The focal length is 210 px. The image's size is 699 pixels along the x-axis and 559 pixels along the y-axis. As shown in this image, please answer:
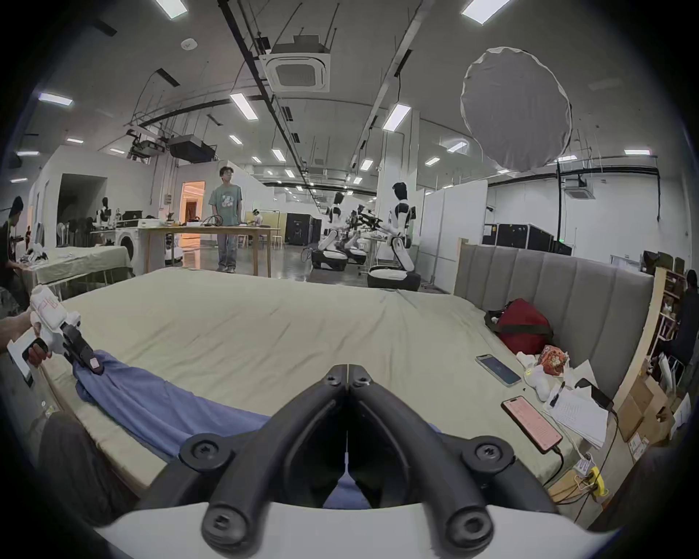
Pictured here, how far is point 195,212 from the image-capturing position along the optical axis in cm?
587.7

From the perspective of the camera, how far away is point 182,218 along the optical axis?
5699 mm

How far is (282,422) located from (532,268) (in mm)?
931

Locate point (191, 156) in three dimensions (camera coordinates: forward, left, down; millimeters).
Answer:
(4635, 5156, -4028)

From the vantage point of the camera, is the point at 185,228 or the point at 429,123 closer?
the point at 185,228

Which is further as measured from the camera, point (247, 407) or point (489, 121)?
point (489, 121)

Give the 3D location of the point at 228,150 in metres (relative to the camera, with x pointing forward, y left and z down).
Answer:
(6.642, 5.114, -5.439)

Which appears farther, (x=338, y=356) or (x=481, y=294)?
(x=481, y=294)

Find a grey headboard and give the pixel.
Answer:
(548, 287)

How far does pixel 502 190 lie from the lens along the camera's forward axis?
20.176 ft

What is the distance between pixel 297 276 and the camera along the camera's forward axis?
11.147ft

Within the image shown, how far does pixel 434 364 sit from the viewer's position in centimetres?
46.9

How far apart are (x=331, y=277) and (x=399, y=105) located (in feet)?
11.568

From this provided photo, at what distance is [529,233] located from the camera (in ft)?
9.215

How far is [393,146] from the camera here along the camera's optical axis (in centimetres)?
534.0

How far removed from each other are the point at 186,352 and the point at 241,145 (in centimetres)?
963.6

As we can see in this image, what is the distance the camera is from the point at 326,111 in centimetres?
541.6

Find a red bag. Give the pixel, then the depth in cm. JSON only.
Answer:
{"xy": [521, 329], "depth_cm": 52.3}

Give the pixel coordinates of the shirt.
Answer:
(159,404)

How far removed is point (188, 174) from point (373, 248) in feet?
23.376
